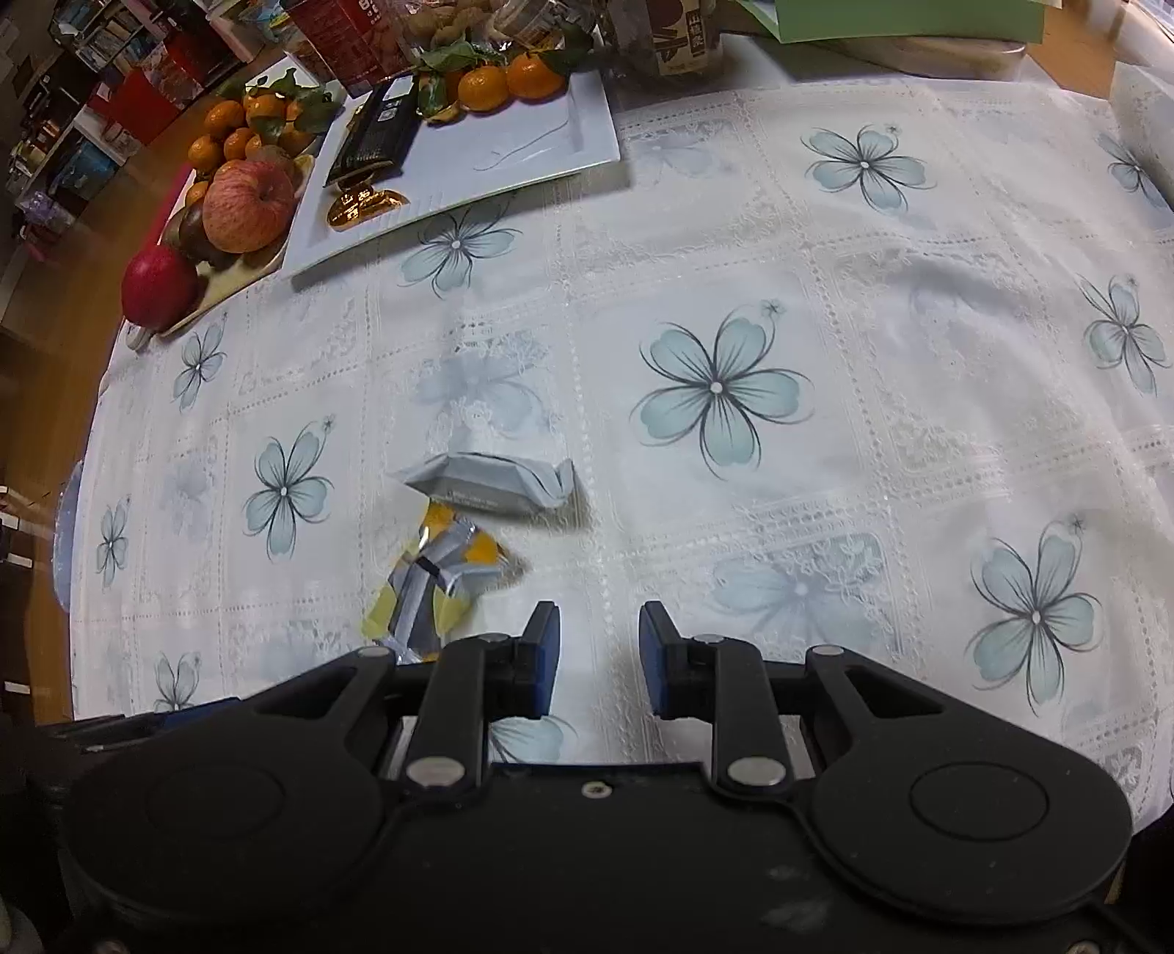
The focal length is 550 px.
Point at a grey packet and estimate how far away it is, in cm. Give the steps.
Position in the image: (491, 481)
Edge pixels: (483, 510), (487, 453)
Size in pixels = √((487 − 483)² + (510 − 453)²) = 57 px
Actual size ≈ 2.5 cm
Depth = focal length × actual size ÷ size in pixels = 550 × 2.5 ÷ 57 = 24.1 cm
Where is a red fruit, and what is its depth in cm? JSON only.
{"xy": [158, 287], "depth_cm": 34.0}
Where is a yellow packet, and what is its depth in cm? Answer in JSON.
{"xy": [434, 587], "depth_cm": 23.1}
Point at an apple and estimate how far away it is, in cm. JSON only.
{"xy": [245, 205], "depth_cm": 31.5}
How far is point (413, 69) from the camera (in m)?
0.36
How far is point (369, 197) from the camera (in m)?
0.33
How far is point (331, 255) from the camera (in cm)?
31.8
